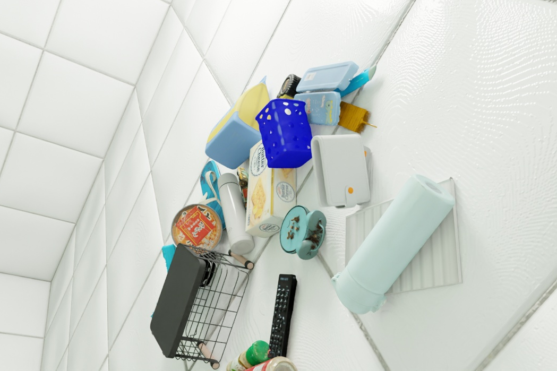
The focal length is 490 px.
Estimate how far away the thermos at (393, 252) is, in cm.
65.8
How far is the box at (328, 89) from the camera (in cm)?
96.6
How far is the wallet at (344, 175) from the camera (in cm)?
78.5
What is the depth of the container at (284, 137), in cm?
96.9
